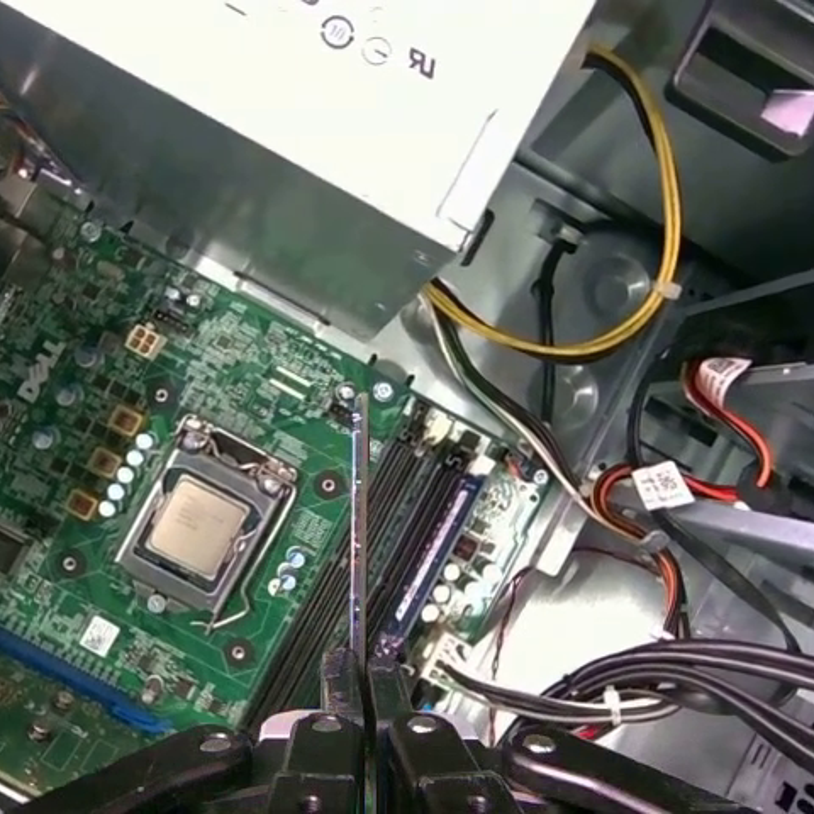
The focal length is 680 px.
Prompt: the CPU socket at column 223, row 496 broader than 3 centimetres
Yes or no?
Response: yes

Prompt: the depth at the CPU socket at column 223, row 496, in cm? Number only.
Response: 26.2

